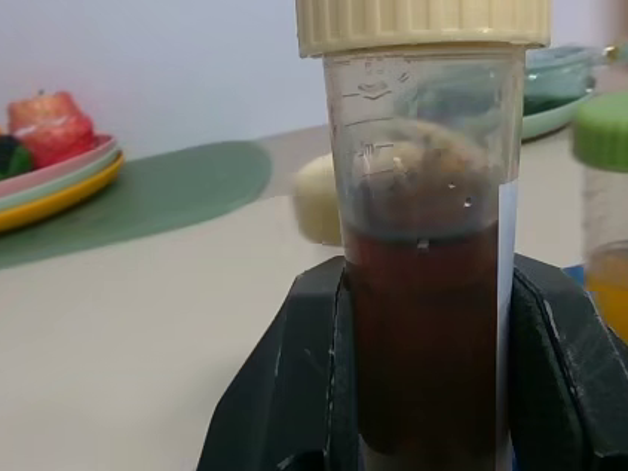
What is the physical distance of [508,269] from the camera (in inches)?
3.05

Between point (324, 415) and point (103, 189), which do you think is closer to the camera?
point (324, 415)

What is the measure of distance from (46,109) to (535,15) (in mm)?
549

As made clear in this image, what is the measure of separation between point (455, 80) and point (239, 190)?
0.424m

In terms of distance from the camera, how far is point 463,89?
2.76 inches

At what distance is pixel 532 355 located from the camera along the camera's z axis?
0.071m

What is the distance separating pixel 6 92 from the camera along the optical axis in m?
0.581

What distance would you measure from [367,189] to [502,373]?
1.25 inches

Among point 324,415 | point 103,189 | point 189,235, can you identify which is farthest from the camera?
point 103,189

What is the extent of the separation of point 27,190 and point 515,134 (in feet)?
1.528

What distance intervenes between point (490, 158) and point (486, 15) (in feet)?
0.057

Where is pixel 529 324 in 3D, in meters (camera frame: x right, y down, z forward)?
(0.027, 0.011, 0.072)

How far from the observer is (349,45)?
0.231 feet

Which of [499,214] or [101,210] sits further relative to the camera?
[101,210]

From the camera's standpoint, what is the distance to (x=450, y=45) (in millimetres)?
67

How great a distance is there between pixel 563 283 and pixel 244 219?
36.5 centimetres

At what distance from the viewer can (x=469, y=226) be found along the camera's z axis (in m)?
0.073

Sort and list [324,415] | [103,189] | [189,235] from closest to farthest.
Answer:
[324,415]
[189,235]
[103,189]

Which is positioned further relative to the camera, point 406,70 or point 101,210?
point 101,210

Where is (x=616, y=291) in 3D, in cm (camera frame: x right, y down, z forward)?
(7.6, 1.4, 14.0)

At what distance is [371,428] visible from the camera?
85 millimetres

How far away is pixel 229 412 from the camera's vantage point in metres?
0.066

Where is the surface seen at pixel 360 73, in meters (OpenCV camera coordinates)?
(0.006, -0.020, 0.073)
